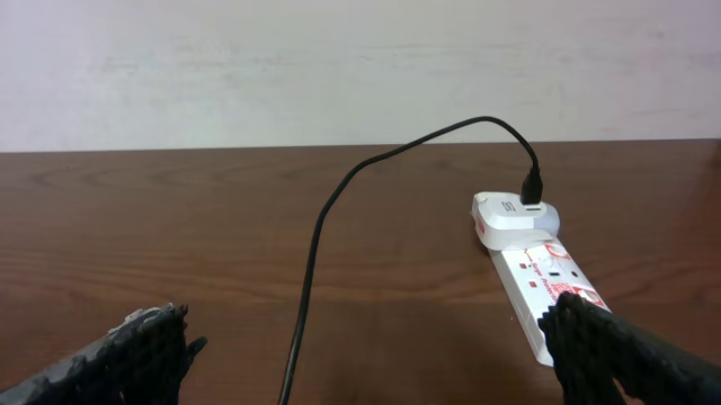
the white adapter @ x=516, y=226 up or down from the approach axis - Down.
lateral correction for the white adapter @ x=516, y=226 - Right.
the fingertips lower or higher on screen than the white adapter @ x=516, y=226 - Lower.
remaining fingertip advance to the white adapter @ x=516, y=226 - 21.1 centimetres.
